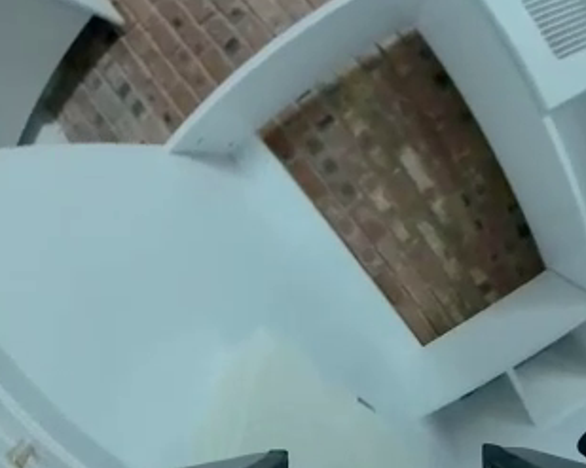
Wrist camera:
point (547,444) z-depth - 0.387 m
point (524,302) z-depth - 0.536 m
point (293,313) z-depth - 0.466 m
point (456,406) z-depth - 0.675 m
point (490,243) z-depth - 0.666 m
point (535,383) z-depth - 0.533 m
